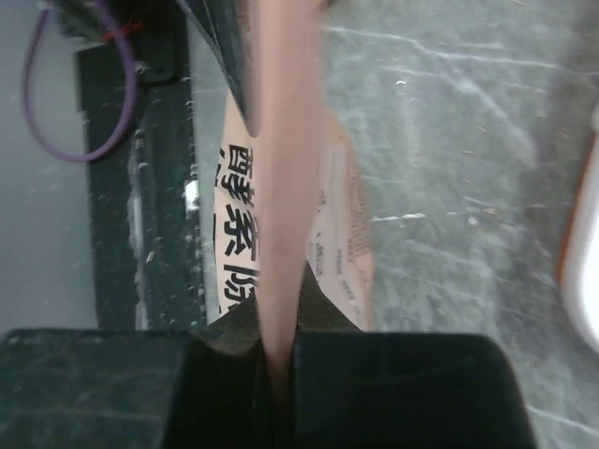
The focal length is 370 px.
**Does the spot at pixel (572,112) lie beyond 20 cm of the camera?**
Yep

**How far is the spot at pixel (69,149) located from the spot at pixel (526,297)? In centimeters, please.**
46.9 cm

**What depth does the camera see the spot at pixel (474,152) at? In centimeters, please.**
32.7 cm

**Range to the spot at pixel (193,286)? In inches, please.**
14.2 in

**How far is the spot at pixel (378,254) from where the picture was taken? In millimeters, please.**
337 mm

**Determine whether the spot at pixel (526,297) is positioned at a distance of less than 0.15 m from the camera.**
Nope

